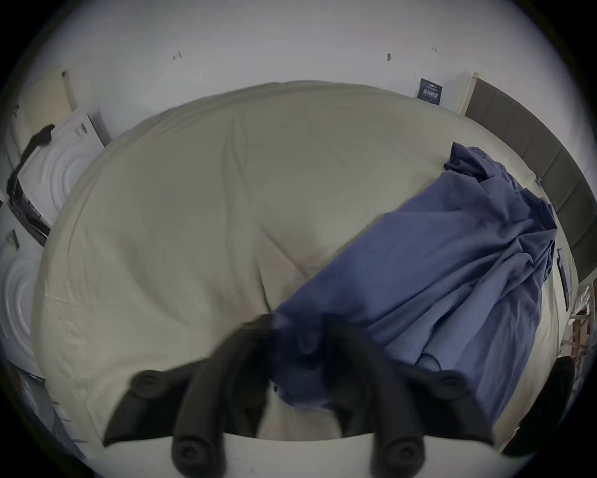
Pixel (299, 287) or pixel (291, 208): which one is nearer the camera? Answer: pixel (299, 287)
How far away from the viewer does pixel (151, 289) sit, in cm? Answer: 11.0 cm
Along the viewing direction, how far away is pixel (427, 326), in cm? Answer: 8.8 cm
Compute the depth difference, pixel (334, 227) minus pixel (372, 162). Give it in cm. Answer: -4.7 cm
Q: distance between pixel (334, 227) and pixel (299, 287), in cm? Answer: 5.4 cm
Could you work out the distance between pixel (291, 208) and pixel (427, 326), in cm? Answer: 13.8 cm
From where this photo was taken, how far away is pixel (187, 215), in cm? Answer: 14.8 cm
